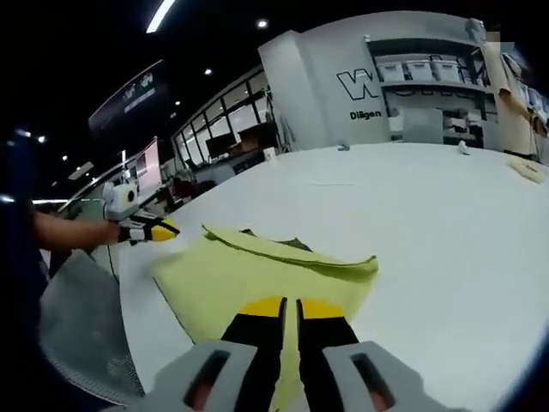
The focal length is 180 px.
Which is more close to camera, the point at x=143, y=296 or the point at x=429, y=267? The point at x=429, y=267 is in front.
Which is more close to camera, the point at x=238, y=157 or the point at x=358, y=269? The point at x=358, y=269 is in front.
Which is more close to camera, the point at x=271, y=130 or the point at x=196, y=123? The point at x=271, y=130 is in front.
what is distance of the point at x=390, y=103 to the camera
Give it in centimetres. Estimated at 179 cm.
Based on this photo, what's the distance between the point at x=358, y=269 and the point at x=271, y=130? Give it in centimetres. Roughly 283 cm in a straight line.
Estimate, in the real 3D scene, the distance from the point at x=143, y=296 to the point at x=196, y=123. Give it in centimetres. Roughly 614 cm.
